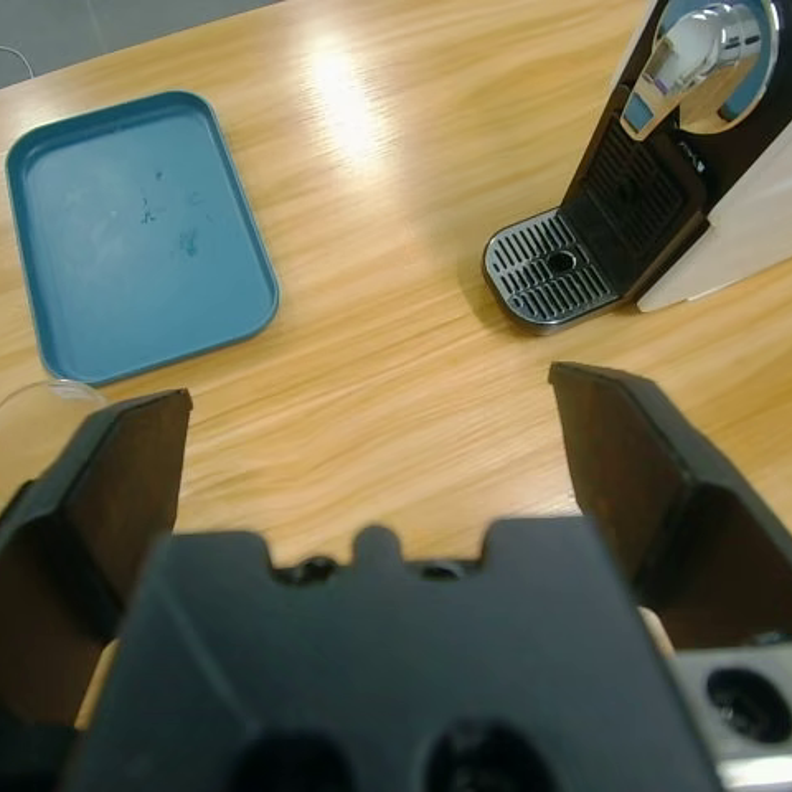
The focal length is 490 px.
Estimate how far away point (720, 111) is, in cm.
21.5
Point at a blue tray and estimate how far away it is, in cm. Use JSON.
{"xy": [144, 256], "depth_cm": 36.9}
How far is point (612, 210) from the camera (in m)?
0.31
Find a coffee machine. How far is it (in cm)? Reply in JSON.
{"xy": [731, 155], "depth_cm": 22.5}
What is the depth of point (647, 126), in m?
0.23
